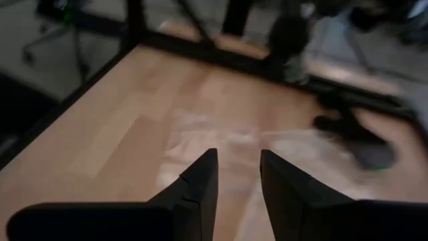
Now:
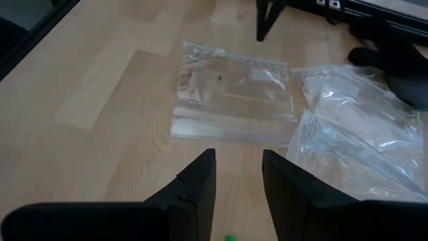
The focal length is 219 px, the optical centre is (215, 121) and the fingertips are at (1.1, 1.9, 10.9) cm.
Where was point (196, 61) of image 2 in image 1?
[183, 125]
